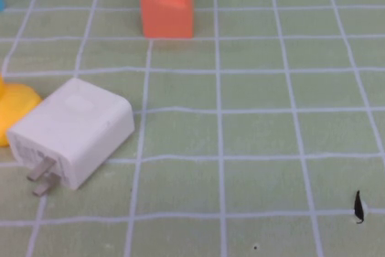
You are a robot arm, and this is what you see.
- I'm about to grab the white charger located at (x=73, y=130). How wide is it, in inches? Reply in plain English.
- The white charger located at (x=73, y=130) has a width of 2.6 in.
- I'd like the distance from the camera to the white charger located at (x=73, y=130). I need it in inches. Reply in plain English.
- Along the camera's viewing axis, the white charger located at (x=73, y=130) is 12.3 in out.
